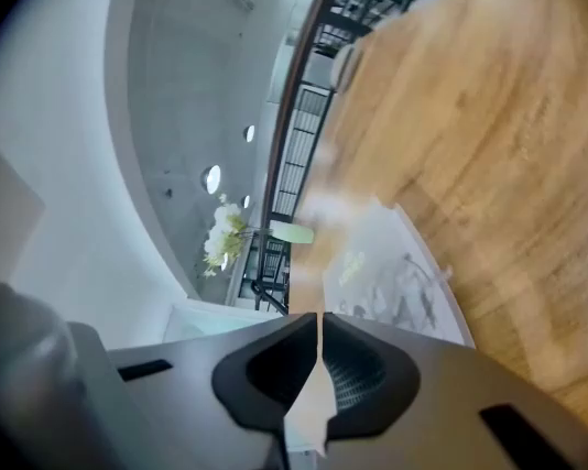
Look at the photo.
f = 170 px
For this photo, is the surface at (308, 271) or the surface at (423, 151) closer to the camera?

The surface at (423, 151) sits closer.

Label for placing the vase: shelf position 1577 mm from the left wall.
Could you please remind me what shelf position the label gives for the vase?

The label gives a shelf position of 1577 mm from the left wall.

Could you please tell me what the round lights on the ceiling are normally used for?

Lighting up the room

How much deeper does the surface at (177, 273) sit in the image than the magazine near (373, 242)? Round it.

It's 7ft farther away.

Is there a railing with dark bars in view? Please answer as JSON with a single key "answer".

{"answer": "yes"}

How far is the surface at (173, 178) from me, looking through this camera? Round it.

About 10ft.

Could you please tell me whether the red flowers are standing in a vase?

The flowers in the vase are white, not red.

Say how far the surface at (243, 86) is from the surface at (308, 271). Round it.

The distance is about 18ft.

